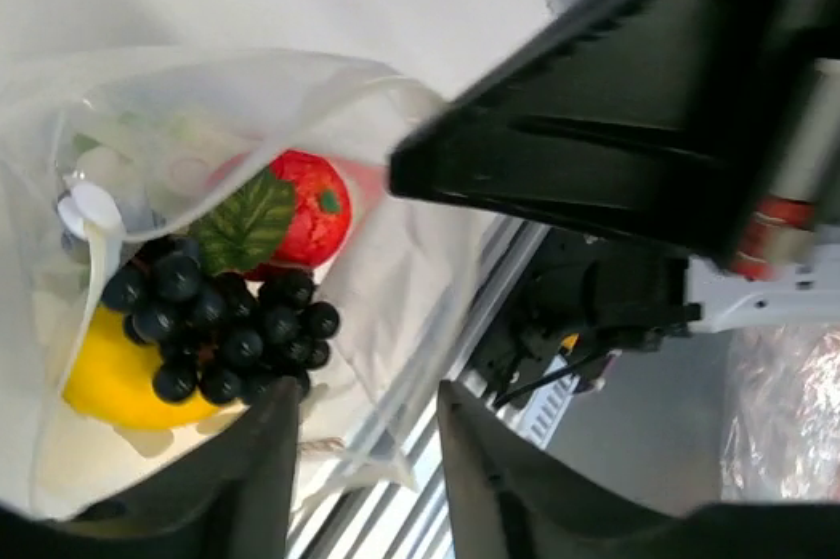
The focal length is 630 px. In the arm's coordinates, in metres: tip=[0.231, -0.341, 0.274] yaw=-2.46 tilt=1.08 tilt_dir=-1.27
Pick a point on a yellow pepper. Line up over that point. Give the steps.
Yellow pepper: pixel (114, 380)
Going straight down, the gripper lands at: (211, 383)
Error right in the picture ~ -0.029 m
Error up in the picture ~ 0.001 m
Picture right, in the arm's axes = (cos(yaw), sin(yaw)) = (cos(-2.46), sin(-2.46)) = (-0.777, -0.630)
Picture up, in the arm's axes = (-sin(yaw), cos(yaw)) = (0.630, -0.777)
Move = error right * picture right + error up * picture up = -0.029 * (-0.777, -0.630) + 0.001 * (0.630, -0.777) = (0.023, 0.017) m
Target = tip + move = (0.231, -0.341) + (0.023, 0.017) = (0.254, -0.324) m
Length of the move = sqrt(0.023**2 + 0.017**2) = 0.029 m
Lined up to begin with (within 0.02 m)? 0.029 >= 0.02, so no
